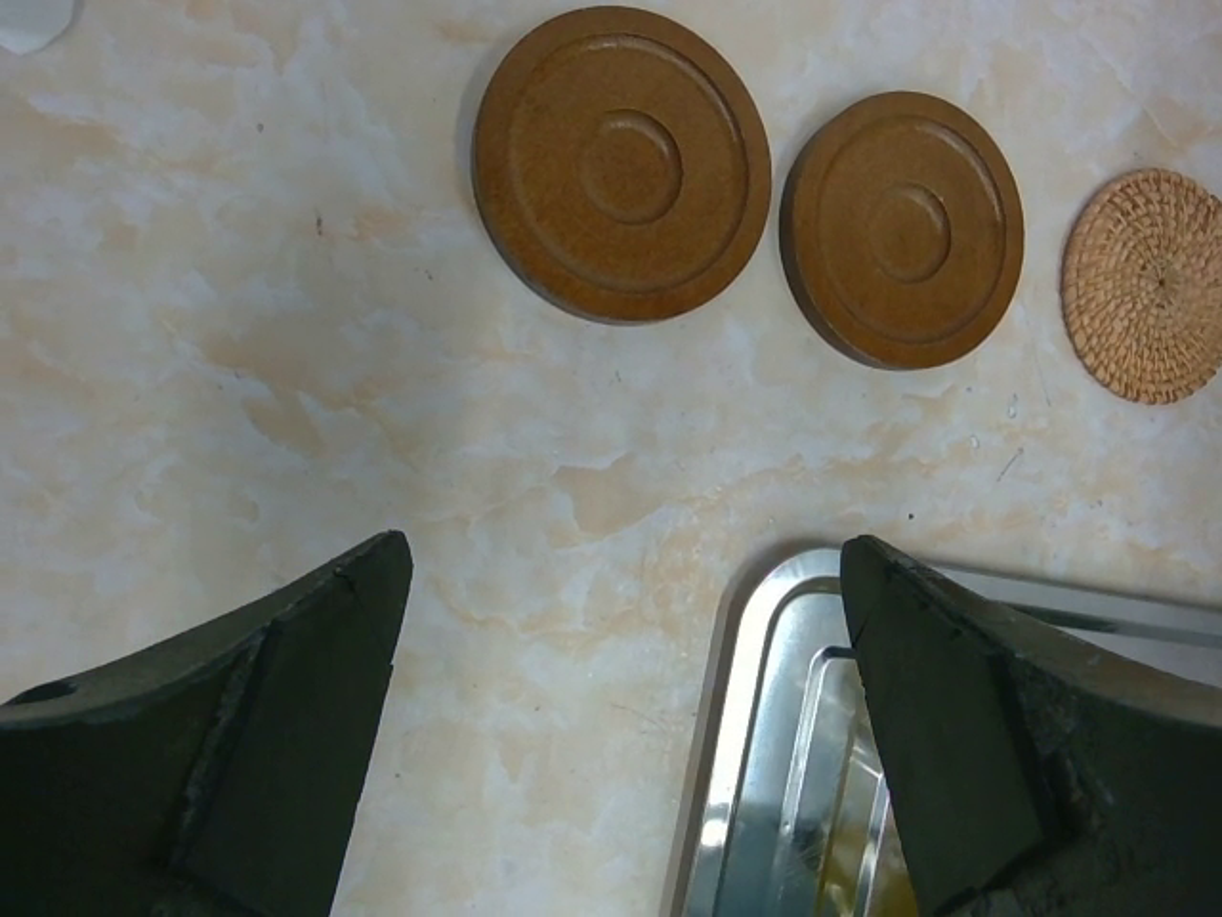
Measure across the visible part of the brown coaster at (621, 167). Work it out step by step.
Physical size: about 10.8 cm
Edge pixels: (474, 165), (770, 165)
Size in the image = 770 - 474 = 296 px
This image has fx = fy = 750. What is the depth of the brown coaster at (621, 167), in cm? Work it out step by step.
Depth = focal length * physical size / size in the image = 750 * 10.8 / 296 = 27.4 cm
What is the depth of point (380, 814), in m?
0.260
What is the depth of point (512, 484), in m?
0.267
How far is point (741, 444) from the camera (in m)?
0.291
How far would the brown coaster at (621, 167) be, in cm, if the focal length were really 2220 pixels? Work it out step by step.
Depth = focal length * physical size / size in the image = 2220 * 10.8 / 296 = 81.0 cm
